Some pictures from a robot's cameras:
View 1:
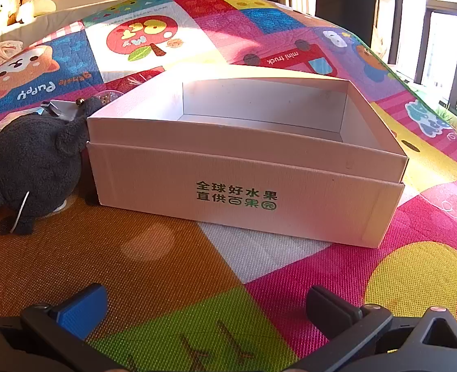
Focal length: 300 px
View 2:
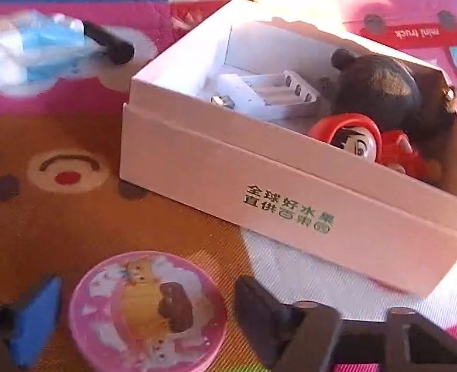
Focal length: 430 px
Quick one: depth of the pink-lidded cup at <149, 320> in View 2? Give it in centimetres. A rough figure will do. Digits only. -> 14
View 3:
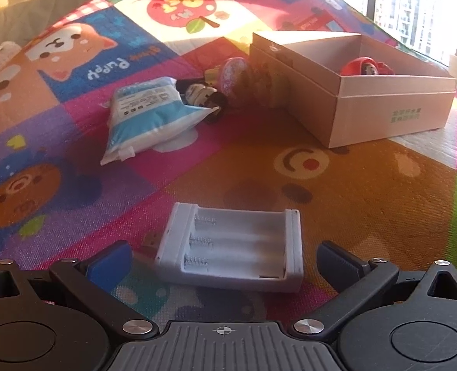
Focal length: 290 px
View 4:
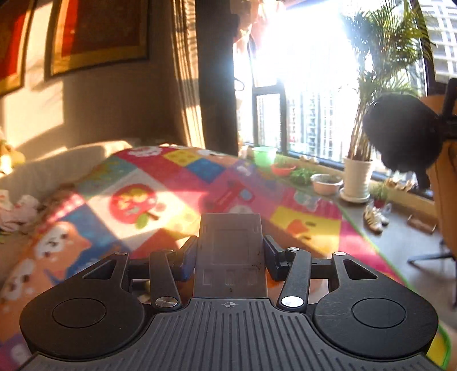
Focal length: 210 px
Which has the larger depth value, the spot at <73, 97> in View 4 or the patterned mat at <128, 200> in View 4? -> spot at <73, 97> in View 4
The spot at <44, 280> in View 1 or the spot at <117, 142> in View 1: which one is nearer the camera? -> spot at <44, 280> in View 1
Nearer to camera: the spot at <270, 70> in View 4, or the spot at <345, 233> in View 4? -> spot at <345, 233> in View 4
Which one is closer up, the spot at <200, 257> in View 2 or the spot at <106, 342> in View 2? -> spot at <106, 342> in View 2
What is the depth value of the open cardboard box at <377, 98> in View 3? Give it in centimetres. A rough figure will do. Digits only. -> 23
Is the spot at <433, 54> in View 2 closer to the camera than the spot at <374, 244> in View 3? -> No
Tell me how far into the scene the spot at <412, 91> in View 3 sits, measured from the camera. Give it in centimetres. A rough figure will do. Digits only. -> 24
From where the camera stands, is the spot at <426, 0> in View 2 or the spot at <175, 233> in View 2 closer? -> spot at <175, 233> in View 2
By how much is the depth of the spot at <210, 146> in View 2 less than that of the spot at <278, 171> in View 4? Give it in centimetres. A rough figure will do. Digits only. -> 240
